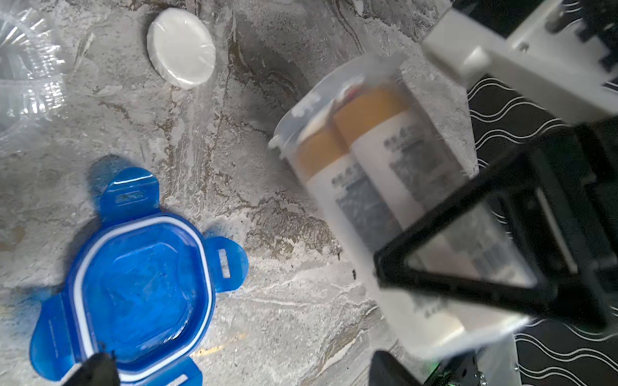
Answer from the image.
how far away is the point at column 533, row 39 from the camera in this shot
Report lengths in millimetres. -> 176
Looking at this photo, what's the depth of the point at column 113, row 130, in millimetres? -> 168
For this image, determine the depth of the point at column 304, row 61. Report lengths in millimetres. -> 297
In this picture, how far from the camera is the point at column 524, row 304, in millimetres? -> 158
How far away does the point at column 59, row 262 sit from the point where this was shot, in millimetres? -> 145
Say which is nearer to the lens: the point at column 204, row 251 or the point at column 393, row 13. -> point at column 204, row 251
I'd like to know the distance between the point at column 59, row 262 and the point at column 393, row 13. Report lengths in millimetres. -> 433
